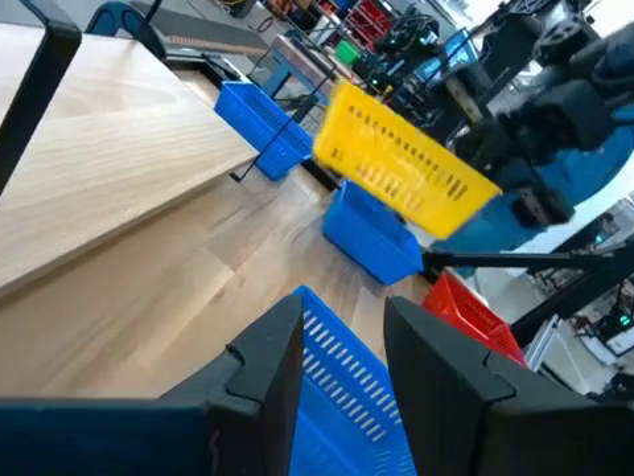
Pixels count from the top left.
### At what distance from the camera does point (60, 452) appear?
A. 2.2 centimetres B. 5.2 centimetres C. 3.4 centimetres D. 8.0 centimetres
C

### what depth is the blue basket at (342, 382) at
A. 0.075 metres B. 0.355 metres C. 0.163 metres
B

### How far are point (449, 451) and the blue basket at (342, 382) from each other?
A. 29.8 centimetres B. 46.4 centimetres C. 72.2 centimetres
A

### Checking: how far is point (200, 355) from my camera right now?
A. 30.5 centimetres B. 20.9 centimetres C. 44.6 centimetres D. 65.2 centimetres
A

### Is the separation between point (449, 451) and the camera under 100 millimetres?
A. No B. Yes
B

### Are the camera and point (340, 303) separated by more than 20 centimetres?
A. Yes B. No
A

